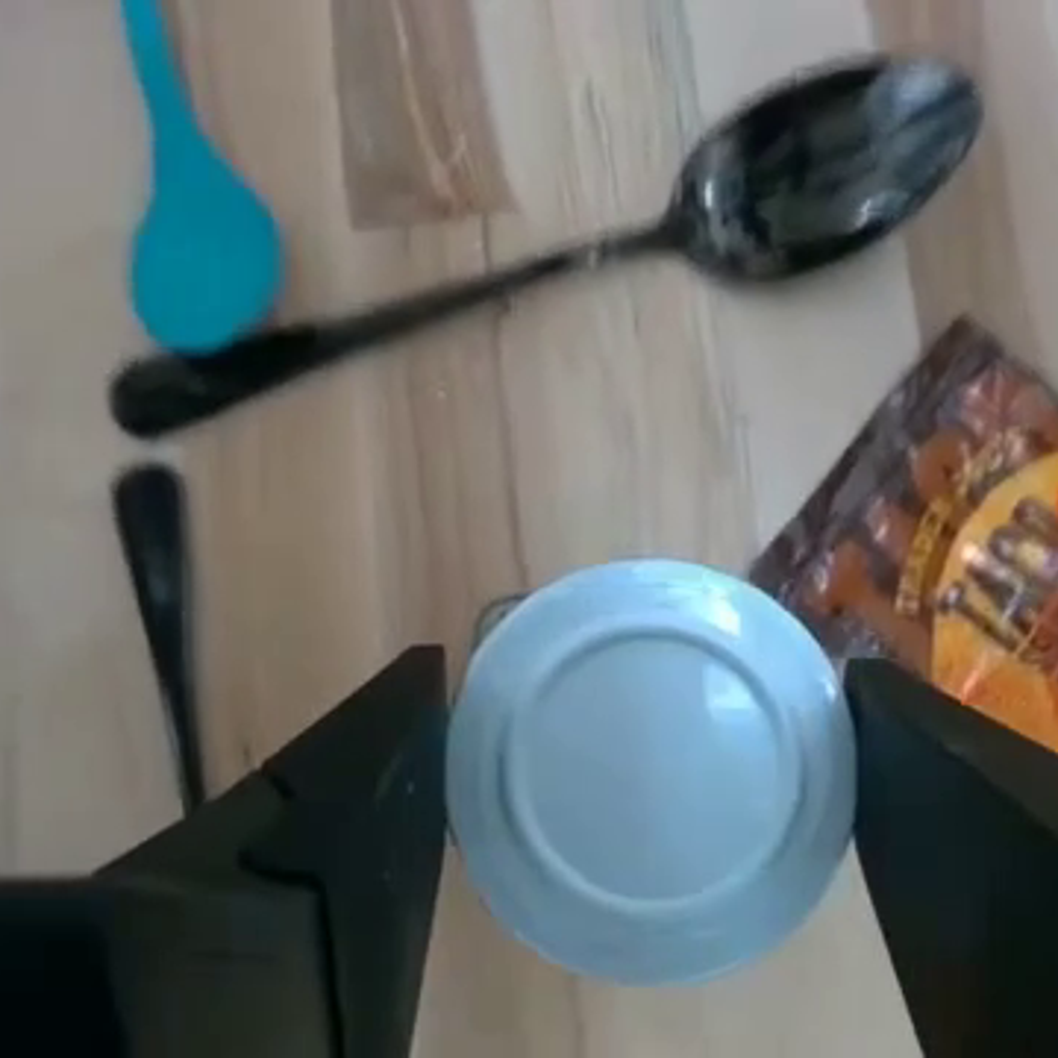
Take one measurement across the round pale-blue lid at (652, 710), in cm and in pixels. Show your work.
Actual span: about 4.4 cm
Endpoints: (652, 559), (652, 985)
Span in the image = 985 - 559 = 426 px
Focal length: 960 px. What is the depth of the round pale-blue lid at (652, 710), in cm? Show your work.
Distance from the camera = focal length * actual span / span in the image = 960 * 4.4 / 426 = 9.9 cm
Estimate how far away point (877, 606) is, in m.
0.22
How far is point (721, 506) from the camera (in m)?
0.22
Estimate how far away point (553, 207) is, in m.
0.23
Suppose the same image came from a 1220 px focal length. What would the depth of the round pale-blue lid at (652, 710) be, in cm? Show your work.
Distance from the camera = focal length * actual span / span in the image = 1220 * 4.4 / 426 = 12.6 cm
